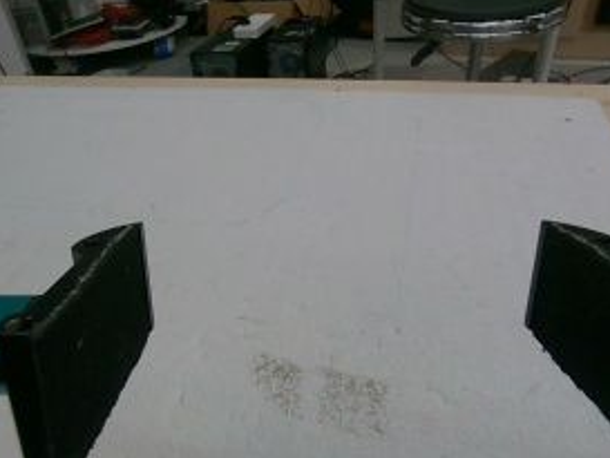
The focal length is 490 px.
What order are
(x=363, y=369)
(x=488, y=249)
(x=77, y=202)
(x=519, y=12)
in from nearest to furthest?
(x=363, y=369) → (x=488, y=249) → (x=77, y=202) → (x=519, y=12)

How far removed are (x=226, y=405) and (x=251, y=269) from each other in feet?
0.241

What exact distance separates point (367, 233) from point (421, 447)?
0.114 meters

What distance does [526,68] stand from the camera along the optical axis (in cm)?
203.6

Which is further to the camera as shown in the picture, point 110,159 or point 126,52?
point 126,52

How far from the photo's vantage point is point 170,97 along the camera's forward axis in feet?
1.386

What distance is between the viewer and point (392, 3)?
1.720 meters

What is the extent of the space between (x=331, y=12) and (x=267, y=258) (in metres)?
2.668

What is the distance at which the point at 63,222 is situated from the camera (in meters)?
0.275

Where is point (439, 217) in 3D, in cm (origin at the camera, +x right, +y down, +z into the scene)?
(6.9, -0.6, 25.4)

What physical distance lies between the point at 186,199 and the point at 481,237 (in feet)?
0.538

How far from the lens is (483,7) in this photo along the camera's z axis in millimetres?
916

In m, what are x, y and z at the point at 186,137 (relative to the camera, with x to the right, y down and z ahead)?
(-0.087, -0.068, 0.356)

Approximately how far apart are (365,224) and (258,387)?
0.356ft

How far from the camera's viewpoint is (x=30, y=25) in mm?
2308

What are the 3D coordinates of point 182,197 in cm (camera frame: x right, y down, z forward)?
(-7.3, -1.9, 28.7)

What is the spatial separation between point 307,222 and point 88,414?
7.59 inches

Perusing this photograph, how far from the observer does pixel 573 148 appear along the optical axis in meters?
0.303

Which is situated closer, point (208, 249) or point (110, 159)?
point (208, 249)

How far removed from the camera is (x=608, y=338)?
0.265 feet

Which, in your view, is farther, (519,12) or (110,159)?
(519,12)

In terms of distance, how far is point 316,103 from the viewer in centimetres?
38.6

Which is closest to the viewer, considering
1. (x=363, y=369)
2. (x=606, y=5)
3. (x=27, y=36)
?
(x=363, y=369)
